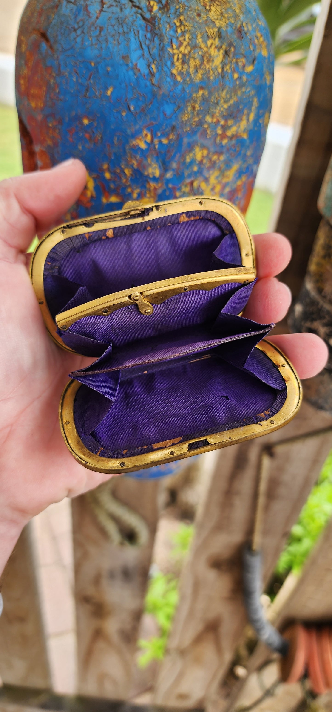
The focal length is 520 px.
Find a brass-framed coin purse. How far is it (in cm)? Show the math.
Position in the image: (160, 333)
Opposite edges: (120, 211), (197, 453)
Apparent size = sqrt((197 - 120)^2 + (453 - 211)^2) = 254 px
Real size ≈ 8.5 cm
Depth = focal length * real size / apparent size = 520 * 8.5 / 254 = 17.4 cm
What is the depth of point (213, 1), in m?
0.166
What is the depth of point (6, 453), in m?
0.200
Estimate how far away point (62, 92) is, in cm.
16.7
